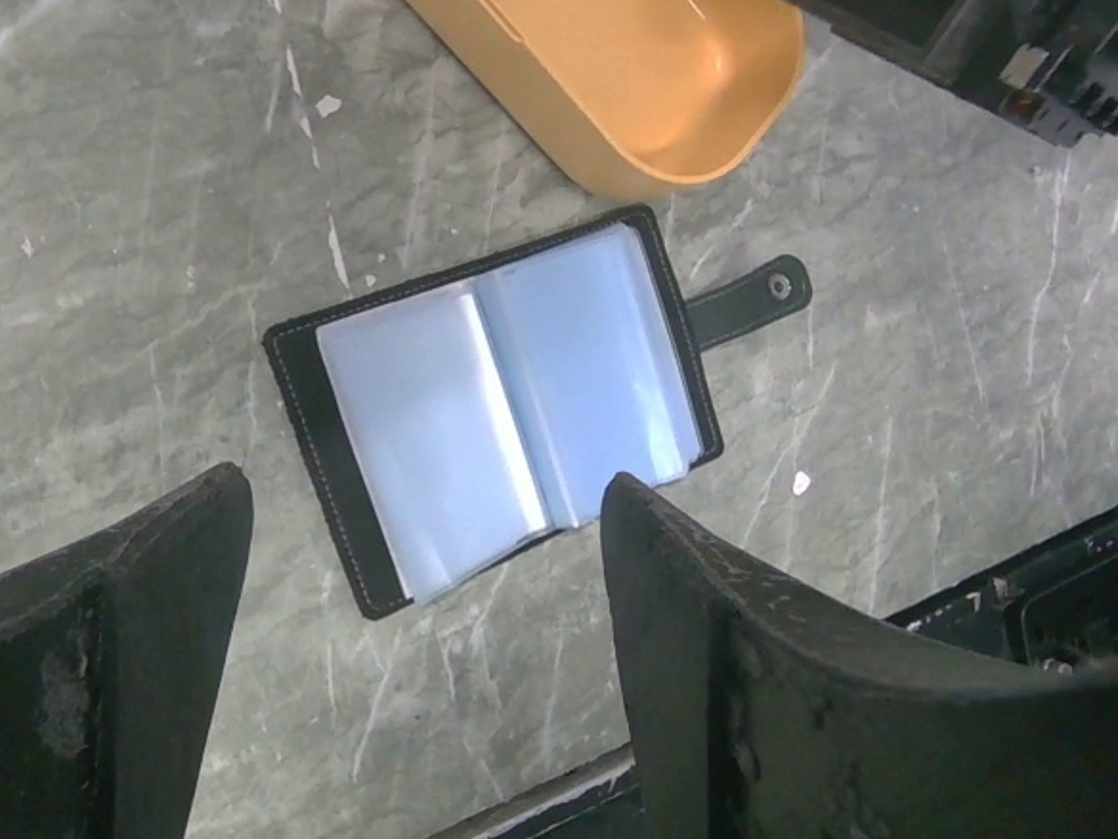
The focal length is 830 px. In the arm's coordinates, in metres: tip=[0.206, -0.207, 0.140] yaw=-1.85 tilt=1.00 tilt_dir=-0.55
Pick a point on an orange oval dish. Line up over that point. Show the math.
Orange oval dish: at (610, 27)
Spot straight below the gripper: (283, 457)
Error right in the picture ≈ 0.117 m
Error up in the picture ≈ 0.165 m
Picture right, in the arm's axes = (cos(yaw), sin(yaw)) = (cos(-1.85), sin(-1.85)) = (-0.276, -0.961)
Picture up, in the arm's axes = (-sin(yaw), cos(yaw)) = (0.961, -0.276)
Move = error right · picture right + error up · picture up = 0.117 · (-0.276, -0.961) + 0.165 · (0.961, -0.276) = (0.126, -0.158) m
New position = tip + move = (0.206, -0.207) + (0.126, -0.158) = (0.332, -0.365) m
Length of the move = √(0.126² + (-0.158)²) = 0.202 m
Lined up before moving (within 0.02 m)? 0.202 ≥ 0.02, so no
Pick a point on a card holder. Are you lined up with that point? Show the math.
Card holder: at (497, 385)
Spot straight below the gripper: (283, 457)
Error right in the picture ≈ 0.072 m
Error up in the picture ≈ 0.026 m
Picture right, in the arm's axes = (cos(yaw), sin(yaw)) = (cos(-1.85), sin(-1.85)) = (-0.276, -0.961)
Picture up, in the arm's axes = (-sin(yaw), cos(yaw)) = (0.961, -0.276)
Move = error right · picture right + error up · picture up = 0.072 · (-0.276, -0.961) + 0.026 · (0.961, -0.276) = (0.005, -0.076) m
New position = tip + move = (0.206, -0.207) + (0.005, -0.076) = (0.211, -0.283) m
Length of the move = √(0.005² + (-0.076)²) = 0.076 m
Lined up (within 0.02 m)? 0.076 ≥ 0.02, so no
